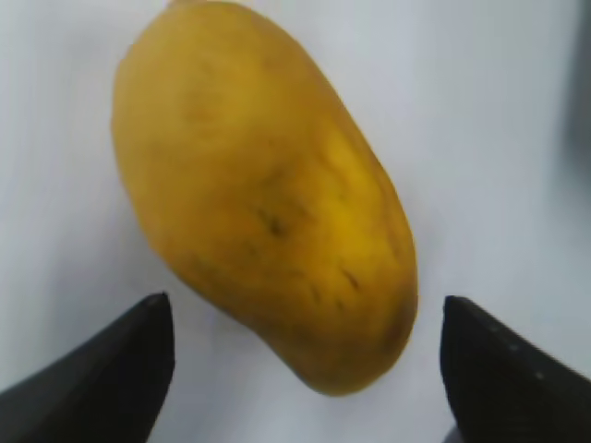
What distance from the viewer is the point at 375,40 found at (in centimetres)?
12.4

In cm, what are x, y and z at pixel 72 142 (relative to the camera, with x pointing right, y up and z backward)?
(-5.6, 1.6, -11.3)

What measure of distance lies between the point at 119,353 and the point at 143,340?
0.036ft

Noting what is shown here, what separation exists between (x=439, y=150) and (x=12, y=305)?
0.410 feet

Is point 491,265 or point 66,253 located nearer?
point 66,253

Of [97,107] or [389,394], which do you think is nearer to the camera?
[97,107]

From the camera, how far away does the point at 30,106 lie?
0.358 ft

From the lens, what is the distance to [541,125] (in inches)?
5.61

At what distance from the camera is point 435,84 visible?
0.131m

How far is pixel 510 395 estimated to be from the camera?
0.085 meters

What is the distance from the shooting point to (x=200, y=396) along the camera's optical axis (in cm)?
13.7

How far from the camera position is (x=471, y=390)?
0.102m

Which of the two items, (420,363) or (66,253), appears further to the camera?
(420,363)

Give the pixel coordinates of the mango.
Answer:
(268, 194)

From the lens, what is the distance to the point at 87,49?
11.0 centimetres

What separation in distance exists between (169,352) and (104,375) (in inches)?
1.35

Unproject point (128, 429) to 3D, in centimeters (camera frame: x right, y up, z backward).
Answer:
(-3.5, -4.6, -9.5)
